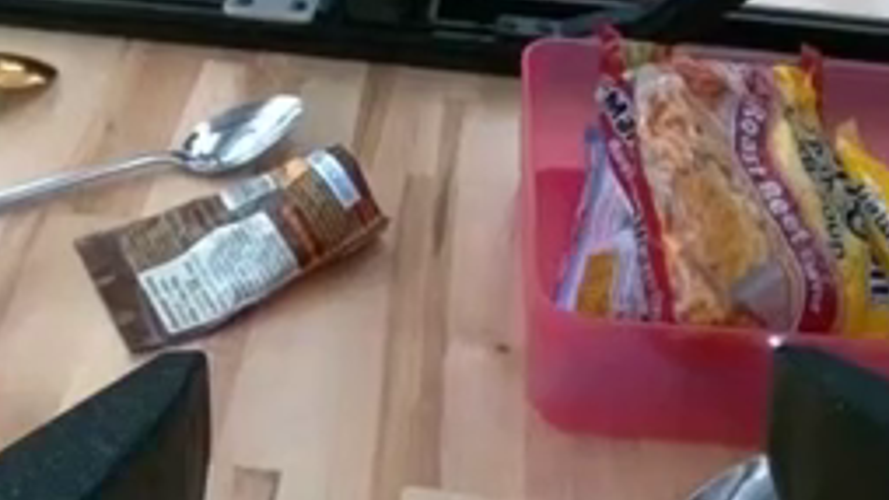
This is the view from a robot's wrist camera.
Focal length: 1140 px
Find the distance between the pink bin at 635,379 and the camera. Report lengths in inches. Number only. 16.1
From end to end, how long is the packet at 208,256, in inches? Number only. 4.8
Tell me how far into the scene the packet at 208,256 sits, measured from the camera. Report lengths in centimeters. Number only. 48.7
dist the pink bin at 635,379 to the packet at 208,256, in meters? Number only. 0.188
